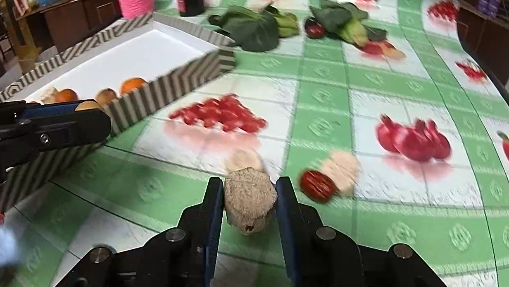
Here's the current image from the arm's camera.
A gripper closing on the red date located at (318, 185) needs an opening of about 28 millimeters.
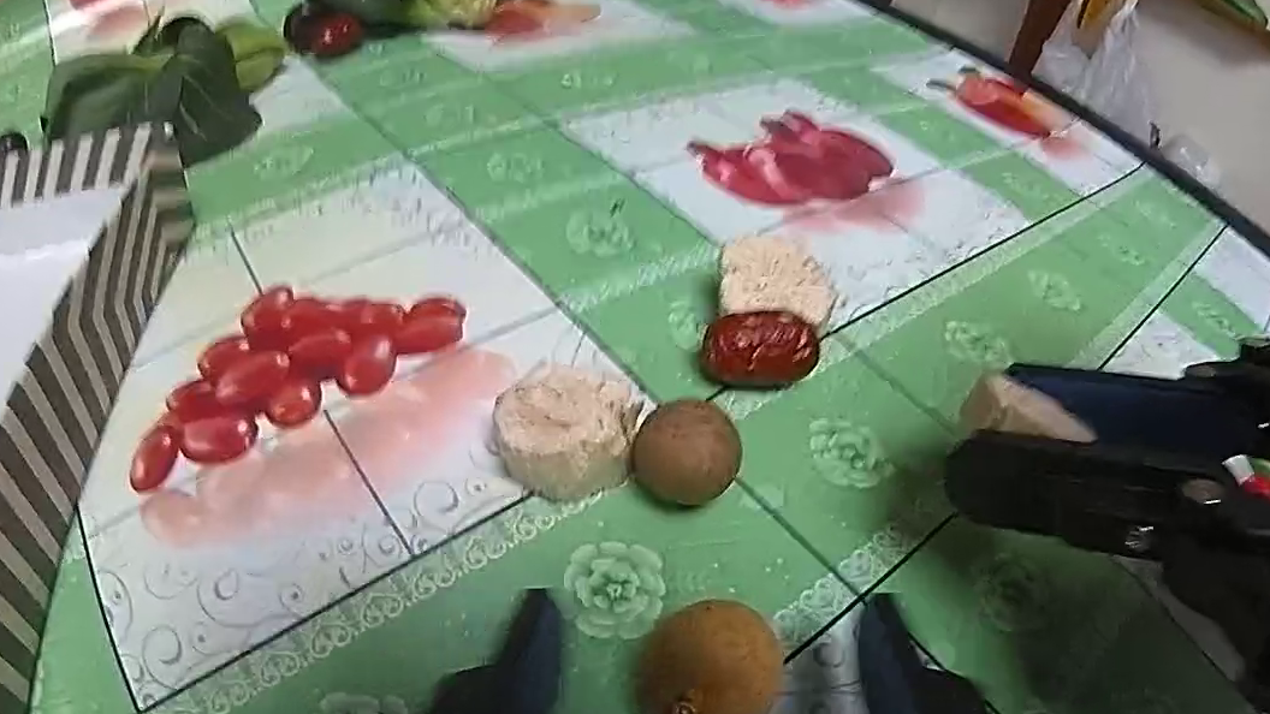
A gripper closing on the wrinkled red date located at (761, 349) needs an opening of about 19 millimeters.
